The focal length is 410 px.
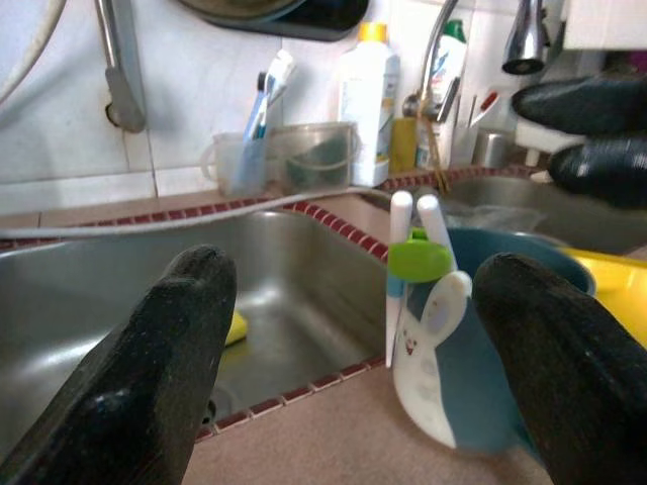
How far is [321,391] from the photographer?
240 millimetres

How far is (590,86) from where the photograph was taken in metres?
0.205

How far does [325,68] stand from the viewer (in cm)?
61.7

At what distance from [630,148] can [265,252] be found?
0.450m

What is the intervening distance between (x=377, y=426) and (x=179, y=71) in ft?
1.574

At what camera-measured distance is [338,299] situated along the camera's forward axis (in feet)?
1.638

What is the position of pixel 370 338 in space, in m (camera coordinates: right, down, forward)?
(0.049, 0.110, 0.456)

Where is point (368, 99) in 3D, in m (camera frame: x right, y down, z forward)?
(0.059, -0.201, 0.575)

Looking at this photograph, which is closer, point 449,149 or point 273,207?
point 273,207

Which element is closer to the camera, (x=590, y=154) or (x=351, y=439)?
(x=590, y=154)

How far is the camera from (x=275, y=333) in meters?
0.532

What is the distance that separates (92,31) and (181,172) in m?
0.185

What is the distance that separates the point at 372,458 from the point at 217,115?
48.4 centimetres

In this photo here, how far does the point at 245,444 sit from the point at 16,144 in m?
0.441

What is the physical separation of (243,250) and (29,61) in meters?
0.297

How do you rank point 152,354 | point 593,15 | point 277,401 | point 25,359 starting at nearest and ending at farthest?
1. point 152,354
2. point 277,401
3. point 25,359
4. point 593,15

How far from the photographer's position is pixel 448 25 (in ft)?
2.187

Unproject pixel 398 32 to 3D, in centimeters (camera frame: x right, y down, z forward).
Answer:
(12.0, -34.6, 67.0)

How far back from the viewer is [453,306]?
0.170m

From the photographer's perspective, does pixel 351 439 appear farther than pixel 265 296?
No

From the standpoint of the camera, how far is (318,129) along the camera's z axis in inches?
21.03

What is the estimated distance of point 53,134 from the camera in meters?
0.462

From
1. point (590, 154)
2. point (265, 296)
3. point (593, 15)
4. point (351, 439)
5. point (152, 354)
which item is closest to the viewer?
point (152, 354)
